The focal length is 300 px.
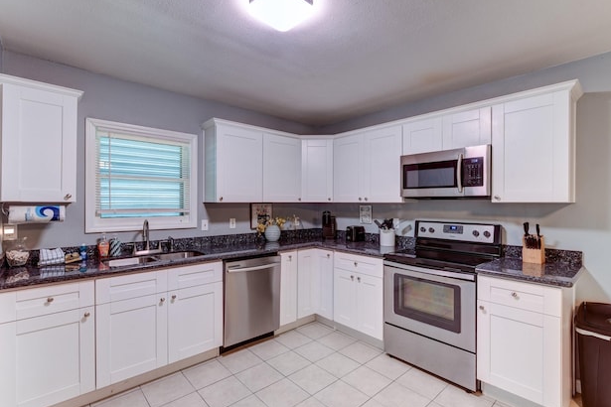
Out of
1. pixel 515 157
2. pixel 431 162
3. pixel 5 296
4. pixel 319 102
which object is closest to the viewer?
pixel 5 296

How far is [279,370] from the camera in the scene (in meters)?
2.58

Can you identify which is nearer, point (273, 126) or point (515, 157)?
point (515, 157)

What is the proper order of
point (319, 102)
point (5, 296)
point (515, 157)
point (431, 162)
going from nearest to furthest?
point (5, 296)
point (515, 157)
point (431, 162)
point (319, 102)

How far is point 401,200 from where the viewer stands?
121 inches

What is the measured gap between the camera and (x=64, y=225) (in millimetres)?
2455

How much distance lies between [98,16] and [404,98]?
2.73m

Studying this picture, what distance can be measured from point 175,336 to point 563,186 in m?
3.16

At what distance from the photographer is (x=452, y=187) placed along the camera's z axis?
105 inches

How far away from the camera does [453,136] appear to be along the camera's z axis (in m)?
2.71

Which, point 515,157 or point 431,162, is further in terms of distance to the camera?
point 431,162

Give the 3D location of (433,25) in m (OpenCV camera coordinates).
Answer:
(0.81, -1.12, 1.90)

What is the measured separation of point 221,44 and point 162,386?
103 inches

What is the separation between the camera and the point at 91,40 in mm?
2077

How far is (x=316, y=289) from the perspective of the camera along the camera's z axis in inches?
137

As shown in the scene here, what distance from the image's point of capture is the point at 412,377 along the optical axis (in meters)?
2.50

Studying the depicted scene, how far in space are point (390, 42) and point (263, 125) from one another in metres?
2.08

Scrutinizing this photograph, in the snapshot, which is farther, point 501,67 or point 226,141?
point 226,141

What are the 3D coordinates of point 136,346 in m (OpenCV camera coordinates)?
(-1.28, 1.09, 2.30)

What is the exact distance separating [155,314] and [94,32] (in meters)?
2.06

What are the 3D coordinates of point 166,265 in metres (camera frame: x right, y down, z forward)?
(-1.12, 0.50, 2.43)

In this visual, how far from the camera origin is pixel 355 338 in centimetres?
319

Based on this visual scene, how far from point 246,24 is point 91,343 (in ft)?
7.82
